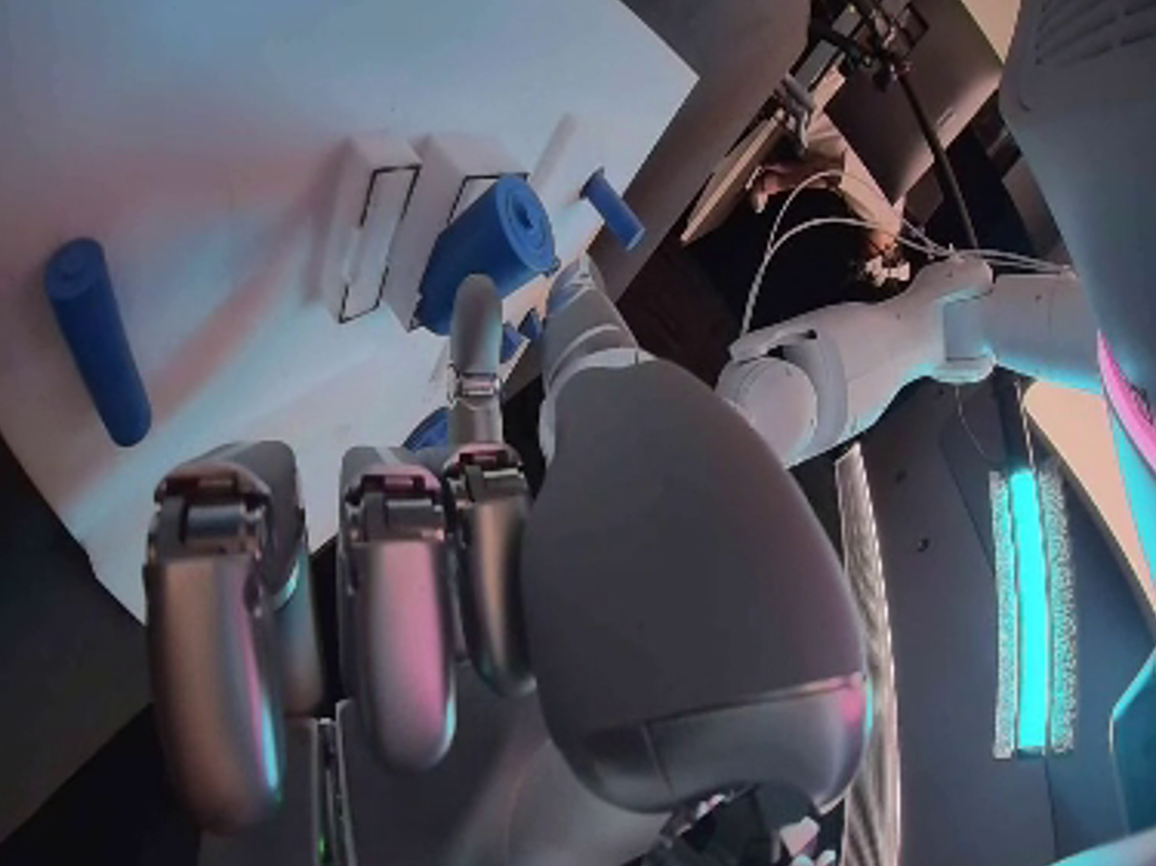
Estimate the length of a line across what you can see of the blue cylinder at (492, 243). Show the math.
Real size ≈ 5.3 cm
Opposite edges: (419, 289), (545, 211)
Size in pixels = √((545 − 419)² + (289 − 211)²) = 148 px
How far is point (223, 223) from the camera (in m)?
0.084
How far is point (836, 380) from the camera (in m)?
0.310
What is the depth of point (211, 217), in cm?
7.9
